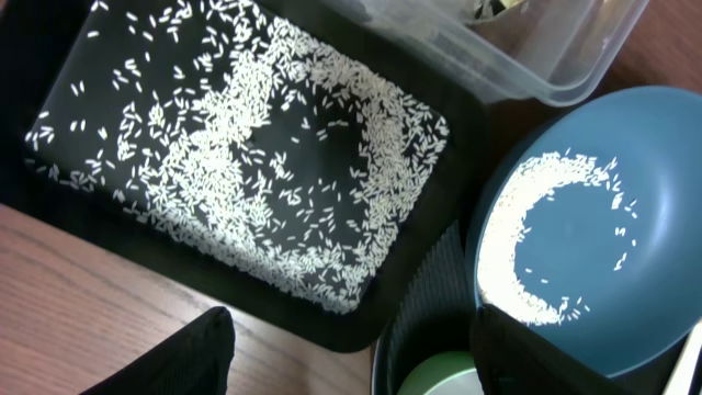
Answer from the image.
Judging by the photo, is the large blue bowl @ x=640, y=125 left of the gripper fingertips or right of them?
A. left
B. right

B

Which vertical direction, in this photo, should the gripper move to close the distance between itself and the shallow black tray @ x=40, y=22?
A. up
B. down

A

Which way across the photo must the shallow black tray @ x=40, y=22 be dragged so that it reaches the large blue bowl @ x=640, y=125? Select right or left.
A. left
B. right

B

